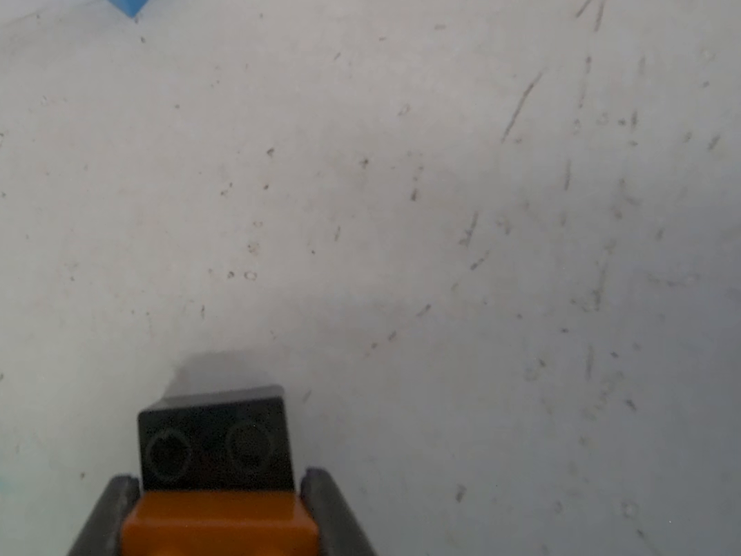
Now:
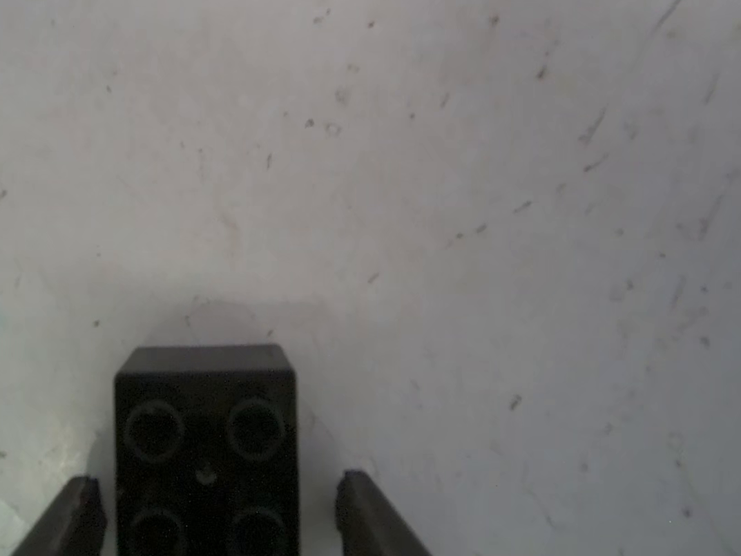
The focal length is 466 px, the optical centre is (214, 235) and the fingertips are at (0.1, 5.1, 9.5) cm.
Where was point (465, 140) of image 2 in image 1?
[362, 263]
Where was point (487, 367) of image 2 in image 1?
[426, 463]
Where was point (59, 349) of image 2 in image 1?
[54, 504]
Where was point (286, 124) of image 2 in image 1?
[212, 279]
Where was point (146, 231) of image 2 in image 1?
[112, 387]
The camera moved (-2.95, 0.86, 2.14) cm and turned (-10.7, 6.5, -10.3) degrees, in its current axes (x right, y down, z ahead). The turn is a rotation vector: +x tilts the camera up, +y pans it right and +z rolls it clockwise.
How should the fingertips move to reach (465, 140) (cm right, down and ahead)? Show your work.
Same point in image 1: (362, 263)
Lens distortion: small
Without the rotation = (362, 263) rotated by (10.7, -6.5, 10.3) degrees = (306, 197)
Shift in x = 306 − 465 = -159 px
Pixels from centre = 306 − 214 = 92 px
Depth = (focal length × move right − pixels from centre × move ahead) ÷ shift = (466 × (-2.95) − 92 × 2.14) ÷ (-159) = (-1374.7 − 196.88) ÷ (-159) = -1571.58 ÷ (-159) = 9.9 cm
Right of the camera = (x − centre x) × depth ÷ focal length = (465 − 214) × 9.9 ÷ 466 = 5.3 cm
Down from the camera = (y − centre y) × depth ÷ focal length = (140 − 235) × 9.9 ÷ 466 = -2.0 cm
Offset = (right, down, depth) − fingertips = (5.3, -2.0, 9.9) − (0.1, 5.1, 9.5) = (5.2, -7.1, 0.4) cm
Between the fingers? no
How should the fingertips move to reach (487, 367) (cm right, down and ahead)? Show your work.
Same point in image 1: (426, 463)
Lens distortion: small
Without the rotation = (426, 463) rotated by (10.7, -6.5, 10.3) degrees = (321, 382)
Shift in x = 321 − 487 = -166 px
Pixels from centre = 321 − 214 = 107 px
Depth = (focal length × move right − pixels from centre × move ahead) ÷ shift = (466 × (-2.95) − 107 × 2.14) ÷ (-166) = (-1374.7 − 228.98) ÷ (-166) = -1603.68 ÷ (-166) = 9.7 cm
Right of the camera = (x − centre x) × depth ÷ focal length = (487 − 214) × 9.7 ÷ 466 = 5.7 cm
Down from the camera = (y − centre y) × depth ÷ focal length = (367 − 235) × 9.7 ÷ 466 = 2.7 cm
Offset = (right, down, depth) − fingertips = (5.7, 2.7, 9.7) − (0.1, 5.1, 9.5) = (5.6, -2.4, 0.2) cm
Between the fingers? no
